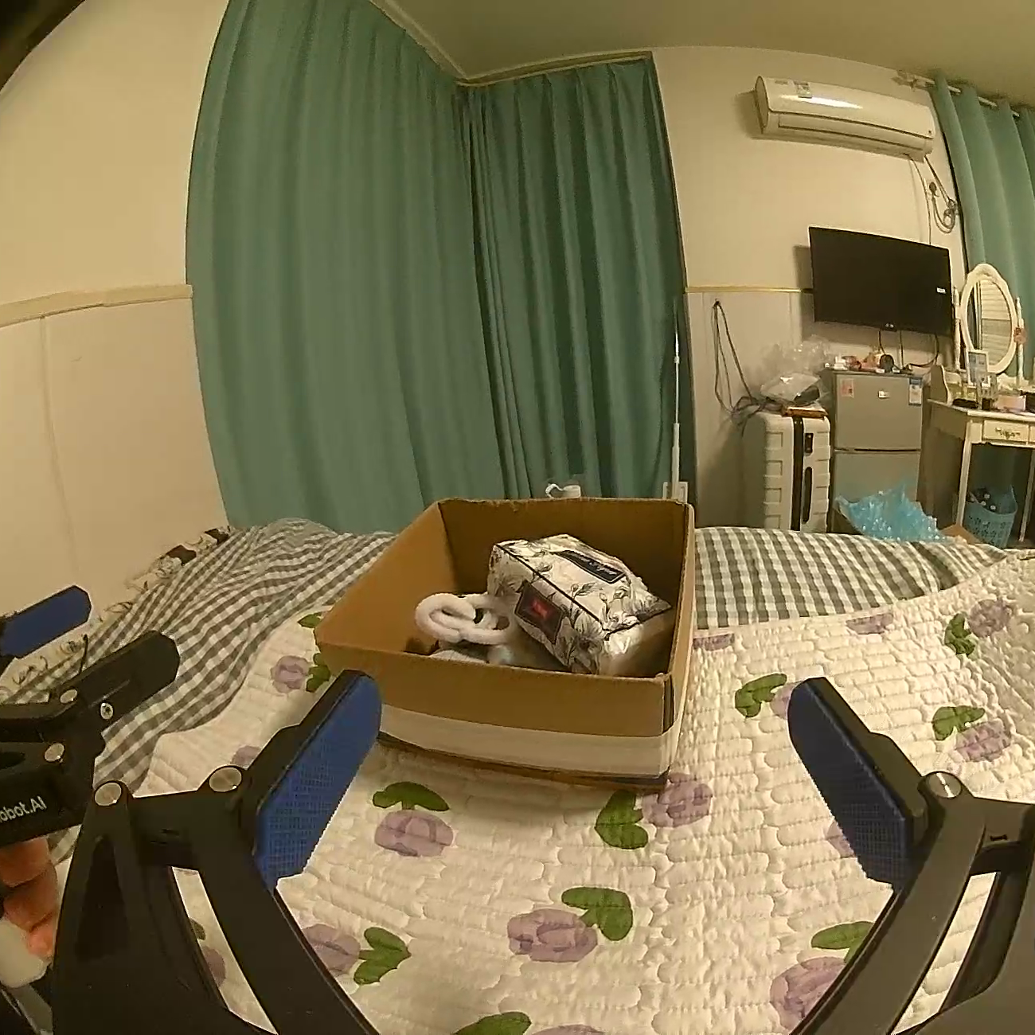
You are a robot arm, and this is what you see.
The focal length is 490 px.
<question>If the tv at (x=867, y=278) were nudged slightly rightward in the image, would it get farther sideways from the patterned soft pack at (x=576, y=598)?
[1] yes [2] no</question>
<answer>1</answer>
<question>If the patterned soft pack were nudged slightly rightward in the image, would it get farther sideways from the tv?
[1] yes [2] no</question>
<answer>2</answer>
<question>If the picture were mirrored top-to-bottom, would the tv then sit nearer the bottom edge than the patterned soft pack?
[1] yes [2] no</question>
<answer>1</answer>
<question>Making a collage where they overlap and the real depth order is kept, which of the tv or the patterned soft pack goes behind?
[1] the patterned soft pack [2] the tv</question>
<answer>2</answer>
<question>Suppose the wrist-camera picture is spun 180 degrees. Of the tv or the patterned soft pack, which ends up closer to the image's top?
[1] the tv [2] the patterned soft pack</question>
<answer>2</answer>
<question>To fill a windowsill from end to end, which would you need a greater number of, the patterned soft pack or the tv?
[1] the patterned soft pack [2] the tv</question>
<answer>1</answer>
